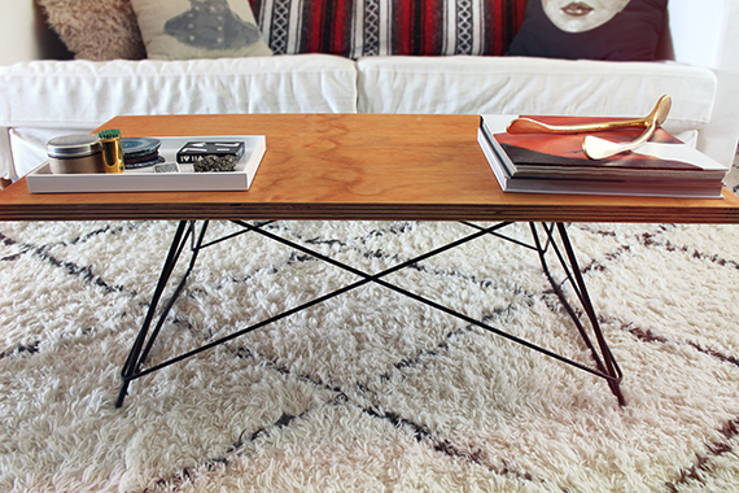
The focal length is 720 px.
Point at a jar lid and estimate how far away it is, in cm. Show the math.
Location: (73, 145)
Edges: (47, 148), (99, 143)
Span in pixels = √((99 − 47)² + (148 − 143)²) = 52 px
Real span ≈ 7.4 cm
Distance = focal length × real span / span in pixels = 720 × 7.4 / 52 = 102.5 cm
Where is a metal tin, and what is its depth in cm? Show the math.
Location: (75, 155)
Edges: (48, 153), (101, 156)
Span in pixels = √((101 − 48)² + (156 − 153)²) = 53 px
Real span ≈ 7.5 cm
Distance = focal length × real span / span in pixels = 720 × 7.5 / 53 = 101.9 cm
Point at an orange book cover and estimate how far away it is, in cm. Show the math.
Location: (574, 153)
Edges: (497, 140), (702, 169)
Span in pixels = √((702 − 497)² + (169 − 140)²) = 207 px
Real span ≈ 29.8 cm
Distance = focal length × real span / span in pixels = 720 × 29.8 / 207 = 103.7 cm
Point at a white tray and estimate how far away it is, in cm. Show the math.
Location: (158, 179)
Edges: (29, 187), (259, 161)
Span in pixels = √((259 − 29)² + (187 − 161)²) = 231 px
Real span ≈ 32.6 cm
Distance = focal length × real span / span in pixels = 720 × 32.6 / 231 = 101.6 cm
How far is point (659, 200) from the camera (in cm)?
100.0
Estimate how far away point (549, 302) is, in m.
1.473
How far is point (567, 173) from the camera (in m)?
1.000
